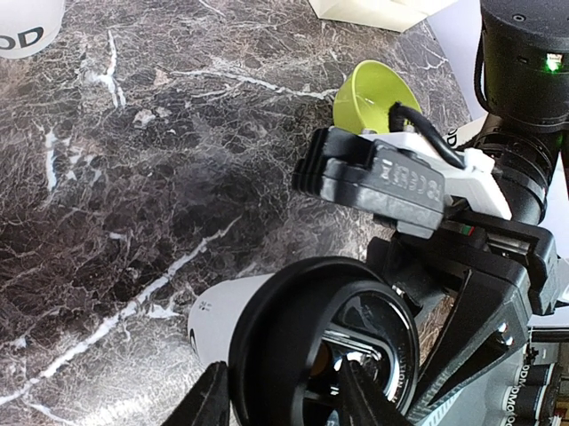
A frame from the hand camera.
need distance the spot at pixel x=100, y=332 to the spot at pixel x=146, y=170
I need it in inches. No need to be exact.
4 in
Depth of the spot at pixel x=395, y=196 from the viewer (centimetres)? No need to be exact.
9 cm
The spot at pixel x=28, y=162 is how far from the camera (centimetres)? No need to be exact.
14 cm
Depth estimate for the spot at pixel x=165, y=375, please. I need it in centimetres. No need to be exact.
17 cm
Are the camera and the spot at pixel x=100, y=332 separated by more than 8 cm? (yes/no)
Yes
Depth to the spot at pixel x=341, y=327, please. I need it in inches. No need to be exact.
4 in
